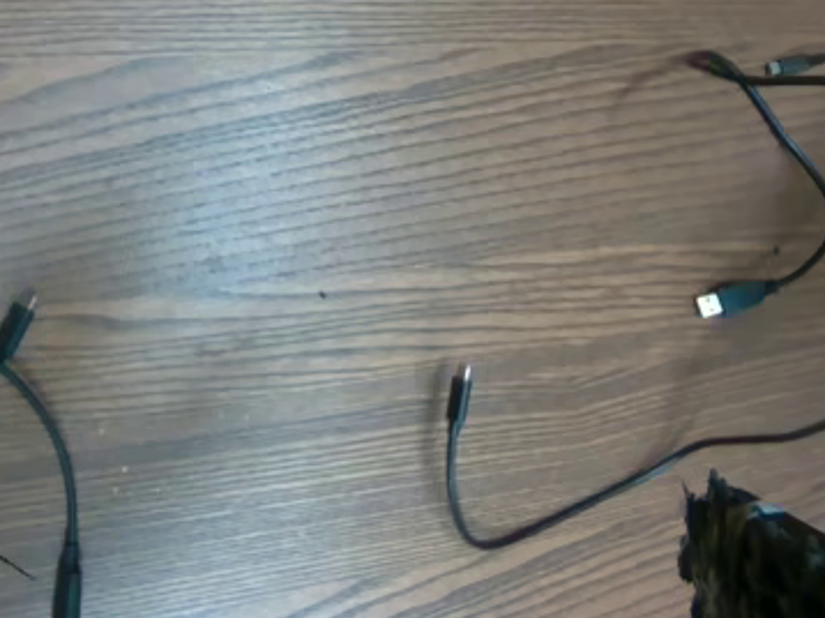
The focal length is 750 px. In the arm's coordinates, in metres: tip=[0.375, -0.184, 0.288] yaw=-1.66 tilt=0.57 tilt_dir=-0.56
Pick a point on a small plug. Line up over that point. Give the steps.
Small plug: at (733, 298)
Where the gripper would land: (179, 344)
Error right in the image ≈ 0.335 m
Error up in the image ≈ 0.024 m
Image right, in the arm's axes = (cos(yaw), sin(yaw)) = (cos(-1.66), sin(-1.66)) = (-0.089, -0.996)
Image up, in the arm's axes = (-sin(yaw), cos(yaw)) = (0.996, -0.089)
Move = error right · image right + error up · image up = 0.335 · (-0.089, -0.996) + 0.024 · (0.996, -0.089) = (-0.006, -0.336) m
Goal = tip + move = (0.375, -0.184) + (-0.006, -0.336) = (0.369, -0.520) m
Distance to move = √((-0.006)² + (-0.336)²) = 0.336 m
Lined up to begin with (within 0.02 m)? 0.336 ≥ 0.02, so no
